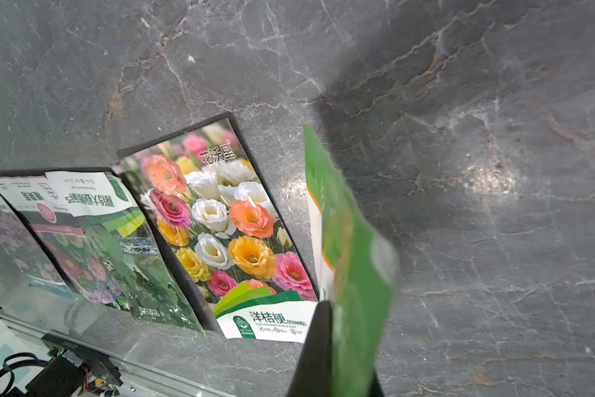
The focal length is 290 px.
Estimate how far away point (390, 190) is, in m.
0.143
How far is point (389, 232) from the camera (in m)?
0.154
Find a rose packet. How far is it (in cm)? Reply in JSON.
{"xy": [191, 176], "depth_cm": 19.1}
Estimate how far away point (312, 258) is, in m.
0.188
